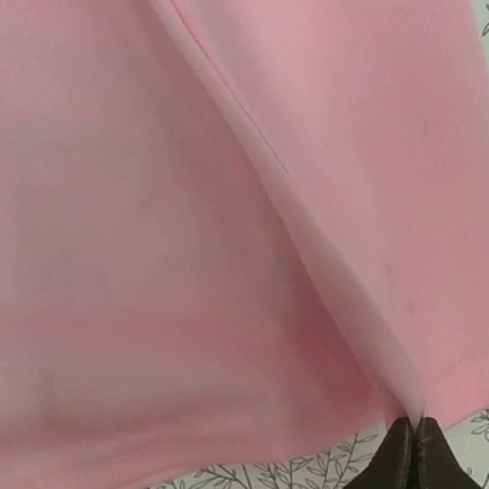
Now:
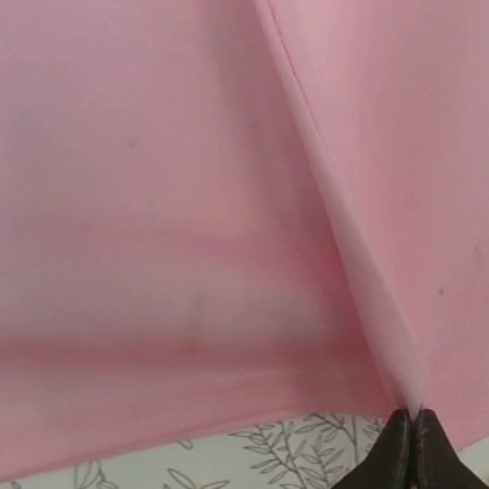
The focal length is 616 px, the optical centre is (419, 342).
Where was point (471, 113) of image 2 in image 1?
[300, 165]
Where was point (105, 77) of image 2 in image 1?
out of view
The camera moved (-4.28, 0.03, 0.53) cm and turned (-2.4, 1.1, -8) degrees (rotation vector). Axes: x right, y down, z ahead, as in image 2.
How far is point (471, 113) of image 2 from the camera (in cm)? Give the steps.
Same point in image 1: (300, 165)
Lens distortion: small
Corrected for the turn = (300, 165) rotated by (2.4, -1.1, 8) degrees = (314, 120)
Disparity in x = 314 - 471 = -157 px
Pixels from centre = 314 - 419 = -105 px
Depth = (focal length · move right - pixels from centre · move ahead) / disparity = (616 · (-4.28) - (-105) · 0.53) / (-157) = (-2636.48 - (-55.65)) / (-157) = -2580.83 / (-157) = 16.4 cm
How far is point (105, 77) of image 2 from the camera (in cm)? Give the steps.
Same point in image 1: out of view, so can't triangulate
Depth by eye ≈ 13.6 cm
